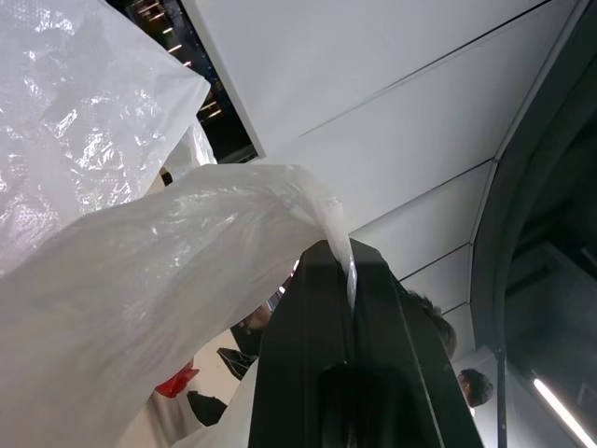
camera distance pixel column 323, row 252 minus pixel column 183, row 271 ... -1.4 in.
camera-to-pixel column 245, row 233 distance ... 4.2 in.
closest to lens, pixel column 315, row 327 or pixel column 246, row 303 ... Pixel column 315, row 327.
